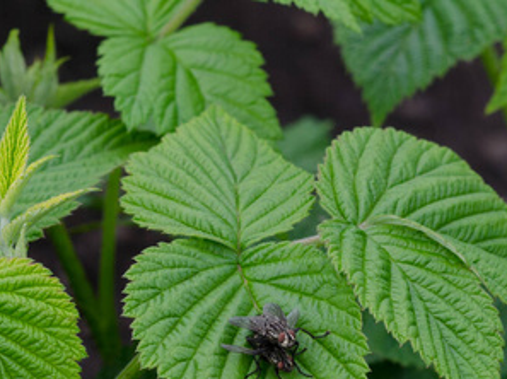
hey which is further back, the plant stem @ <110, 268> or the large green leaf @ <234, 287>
The plant stem.

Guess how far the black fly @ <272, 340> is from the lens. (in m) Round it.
0.15 m.

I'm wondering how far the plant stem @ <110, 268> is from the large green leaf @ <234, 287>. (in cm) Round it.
7 cm.

